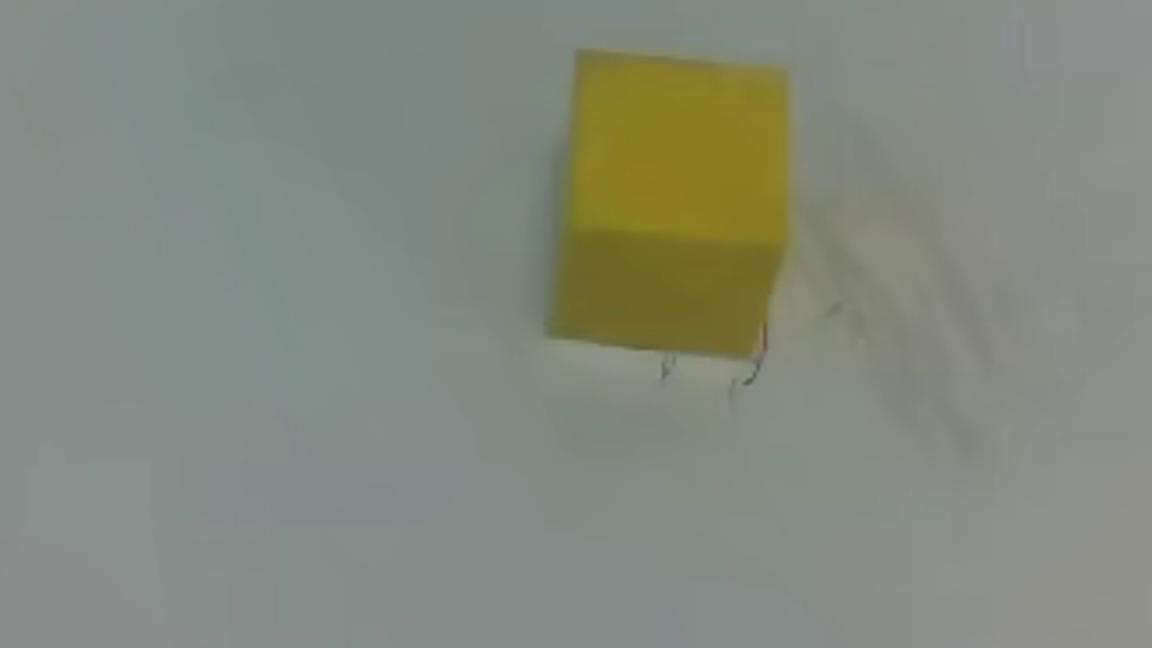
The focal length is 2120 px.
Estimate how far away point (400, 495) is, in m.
0.390
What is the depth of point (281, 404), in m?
0.400
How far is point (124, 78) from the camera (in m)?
0.444
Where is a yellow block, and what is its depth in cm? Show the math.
Pixel: (677, 208)
Edge pixels: (567, 194), (787, 216)
Apparent size = √((787 - 567)² + (216 - 194)²) = 221 px
Real size ≈ 3.8 cm
Distance from the camera = focal length · real size / apparent size = 2120 · 3.8 / 221 = 36.5 cm
